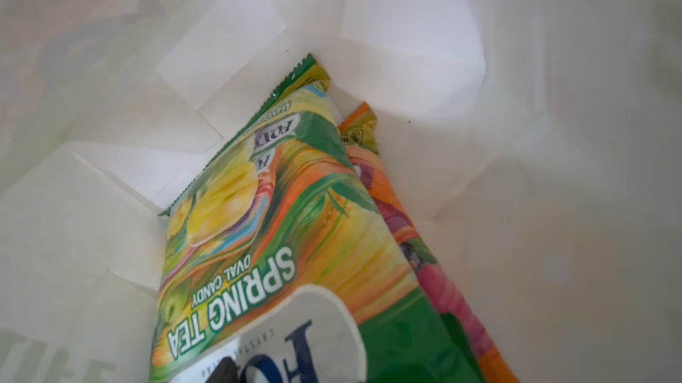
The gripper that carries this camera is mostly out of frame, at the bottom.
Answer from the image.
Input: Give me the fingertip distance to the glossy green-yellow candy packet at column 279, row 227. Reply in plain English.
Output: Straight-line range from the fingertips to the glossy green-yellow candy packet at column 279, row 227: 4.5 cm.
